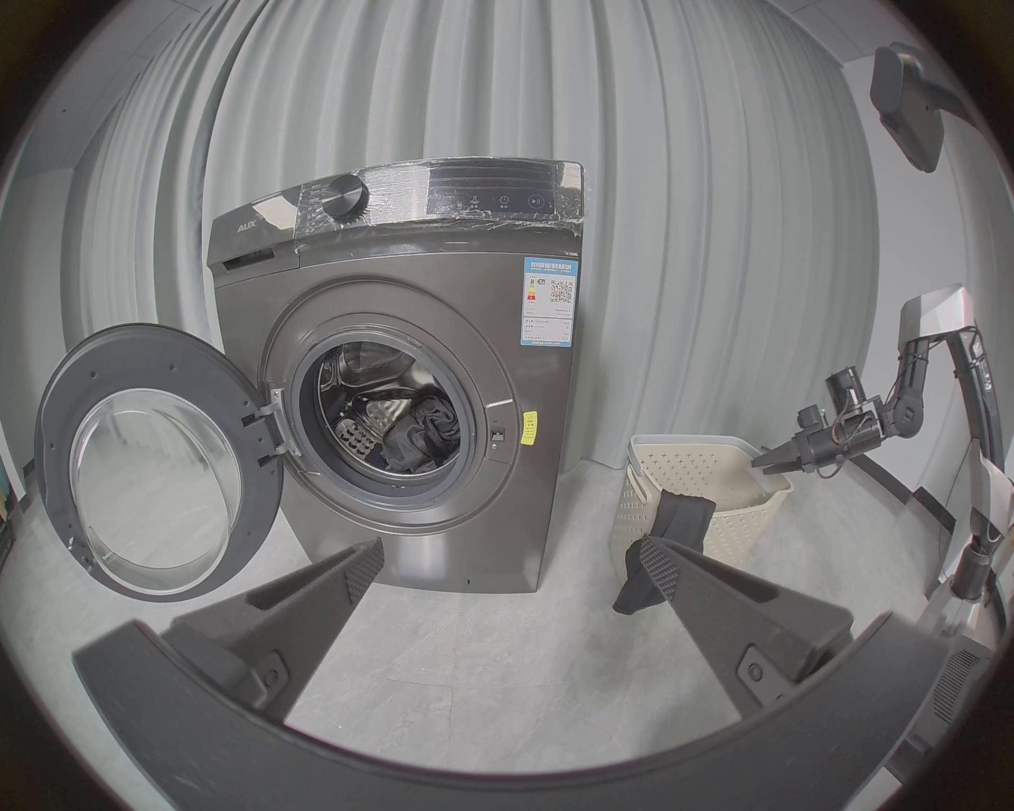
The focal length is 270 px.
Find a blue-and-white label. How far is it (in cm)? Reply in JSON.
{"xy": [550, 302], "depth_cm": 33.0}
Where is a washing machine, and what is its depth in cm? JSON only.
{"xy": [544, 486], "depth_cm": 44.6}
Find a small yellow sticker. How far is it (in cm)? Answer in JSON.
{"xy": [529, 426], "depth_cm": 39.8}
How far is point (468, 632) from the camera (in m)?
0.50
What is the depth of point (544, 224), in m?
0.28
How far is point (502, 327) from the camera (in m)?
0.34
